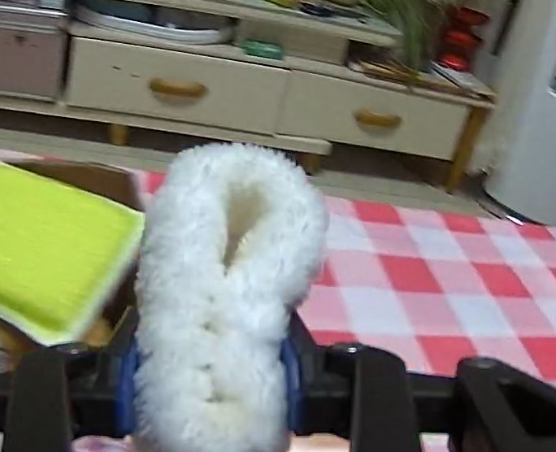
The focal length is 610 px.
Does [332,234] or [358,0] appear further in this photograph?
[358,0]

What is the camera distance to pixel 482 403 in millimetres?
87

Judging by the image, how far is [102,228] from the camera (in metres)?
0.301

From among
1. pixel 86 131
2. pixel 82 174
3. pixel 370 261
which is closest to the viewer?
pixel 82 174

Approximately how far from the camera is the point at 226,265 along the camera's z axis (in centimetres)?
14.0

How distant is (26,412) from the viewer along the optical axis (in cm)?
7.9

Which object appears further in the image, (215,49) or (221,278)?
(215,49)

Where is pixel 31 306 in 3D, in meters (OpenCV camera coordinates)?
(-0.115, 0.040, 0.267)

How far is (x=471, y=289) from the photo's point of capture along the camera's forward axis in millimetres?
551

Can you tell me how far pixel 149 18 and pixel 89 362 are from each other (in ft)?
4.690

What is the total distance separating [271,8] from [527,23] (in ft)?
2.383

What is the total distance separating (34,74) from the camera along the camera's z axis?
1.350 m

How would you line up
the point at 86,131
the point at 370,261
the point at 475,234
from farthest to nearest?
the point at 86,131 → the point at 475,234 → the point at 370,261

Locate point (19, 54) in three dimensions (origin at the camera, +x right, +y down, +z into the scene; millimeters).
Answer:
(-613, -407, 1315)

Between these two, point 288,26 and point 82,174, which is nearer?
point 82,174

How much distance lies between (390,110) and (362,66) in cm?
14.2

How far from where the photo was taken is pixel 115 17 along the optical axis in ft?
4.535

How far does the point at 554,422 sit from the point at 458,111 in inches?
64.70

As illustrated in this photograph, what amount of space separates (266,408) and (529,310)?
495 mm

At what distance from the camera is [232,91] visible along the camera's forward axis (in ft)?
4.833

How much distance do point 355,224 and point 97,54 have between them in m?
0.996

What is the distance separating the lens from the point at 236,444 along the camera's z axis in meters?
0.111

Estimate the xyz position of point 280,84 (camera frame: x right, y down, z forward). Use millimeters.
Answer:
(10, -350, 1488)
